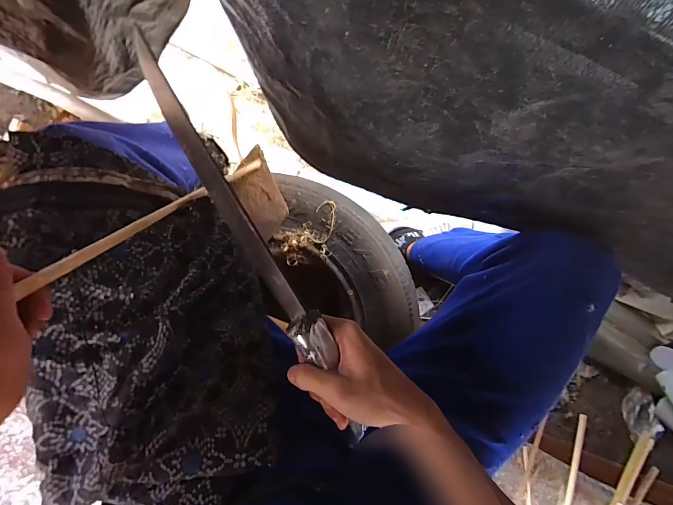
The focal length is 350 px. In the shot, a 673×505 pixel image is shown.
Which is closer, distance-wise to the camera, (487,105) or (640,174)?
(487,105)

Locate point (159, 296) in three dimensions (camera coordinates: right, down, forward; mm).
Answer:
(-167, 42, 330)

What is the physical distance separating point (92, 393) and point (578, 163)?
1.523ft

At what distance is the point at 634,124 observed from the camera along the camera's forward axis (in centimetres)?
22.3

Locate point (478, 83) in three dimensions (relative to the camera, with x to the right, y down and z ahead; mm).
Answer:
(97, -115, 238)

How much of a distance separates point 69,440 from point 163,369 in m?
0.113

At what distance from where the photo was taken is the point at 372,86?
11.03 inches

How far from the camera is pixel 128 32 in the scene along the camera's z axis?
0.570 m

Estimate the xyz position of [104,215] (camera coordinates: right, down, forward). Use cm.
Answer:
(-22.4, -3.5, 33.9)

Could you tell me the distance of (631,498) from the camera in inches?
18.92

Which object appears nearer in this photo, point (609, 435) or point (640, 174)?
point (640, 174)

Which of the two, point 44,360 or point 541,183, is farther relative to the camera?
point 541,183

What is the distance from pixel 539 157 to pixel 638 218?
0.179 meters

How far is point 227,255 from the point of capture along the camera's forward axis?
0.378 meters

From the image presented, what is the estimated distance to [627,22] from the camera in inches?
6.51

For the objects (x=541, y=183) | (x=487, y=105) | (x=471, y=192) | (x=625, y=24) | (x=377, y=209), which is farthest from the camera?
(x=377, y=209)

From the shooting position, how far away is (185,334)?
315mm

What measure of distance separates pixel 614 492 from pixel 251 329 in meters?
0.562

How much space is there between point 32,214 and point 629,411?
1.408 metres

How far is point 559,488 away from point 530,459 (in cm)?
6.1

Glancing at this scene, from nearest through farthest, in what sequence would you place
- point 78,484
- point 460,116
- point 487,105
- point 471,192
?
point 487,105
point 460,116
point 78,484
point 471,192

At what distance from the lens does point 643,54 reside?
177 mm

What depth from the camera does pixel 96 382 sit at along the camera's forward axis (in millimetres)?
307
